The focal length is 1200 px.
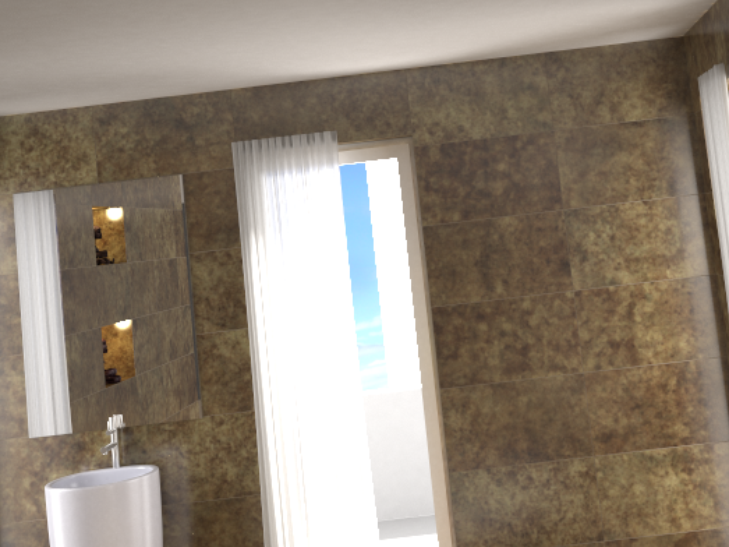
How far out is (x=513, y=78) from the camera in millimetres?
5345

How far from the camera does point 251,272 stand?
5474mm

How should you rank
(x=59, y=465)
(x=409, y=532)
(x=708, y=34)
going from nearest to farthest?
(x=708, y=34)
(x=59, y=465)
(x=409, y=532)

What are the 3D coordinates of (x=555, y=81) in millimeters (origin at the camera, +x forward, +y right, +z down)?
(5325, 856, -856)

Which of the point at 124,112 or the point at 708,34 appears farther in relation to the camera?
the point at 124,112

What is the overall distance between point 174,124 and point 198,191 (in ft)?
1.06

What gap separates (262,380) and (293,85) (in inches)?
51.4

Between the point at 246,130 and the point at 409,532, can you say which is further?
the point at 409,532

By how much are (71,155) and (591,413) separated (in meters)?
2.60

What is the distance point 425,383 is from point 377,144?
1.09 meters

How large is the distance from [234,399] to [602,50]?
2252 mm

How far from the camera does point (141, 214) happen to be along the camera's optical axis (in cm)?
555

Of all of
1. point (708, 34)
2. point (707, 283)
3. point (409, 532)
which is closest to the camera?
point (708, 34)

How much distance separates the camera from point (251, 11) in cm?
375

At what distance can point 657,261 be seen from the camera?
17.4ft

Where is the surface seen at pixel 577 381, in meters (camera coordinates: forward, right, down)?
(5.37, 0.94, 0.47)

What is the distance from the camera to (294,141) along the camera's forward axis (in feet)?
17.8

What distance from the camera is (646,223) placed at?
530cm

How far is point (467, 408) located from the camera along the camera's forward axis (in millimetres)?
5430

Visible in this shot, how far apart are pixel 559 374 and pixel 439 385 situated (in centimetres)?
53

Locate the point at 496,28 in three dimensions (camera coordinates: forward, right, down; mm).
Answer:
(4533, 504, -934)

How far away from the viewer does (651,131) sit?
5284mm
